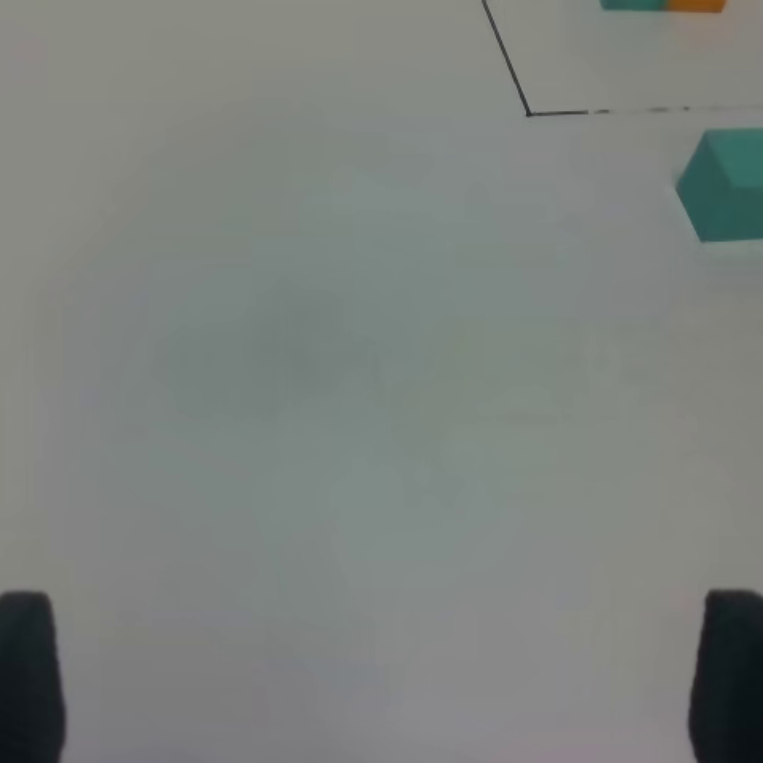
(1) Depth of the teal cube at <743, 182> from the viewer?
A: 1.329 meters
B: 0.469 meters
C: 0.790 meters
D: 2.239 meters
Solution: B: 0.469 meters
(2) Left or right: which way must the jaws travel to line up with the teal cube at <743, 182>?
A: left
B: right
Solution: B: right
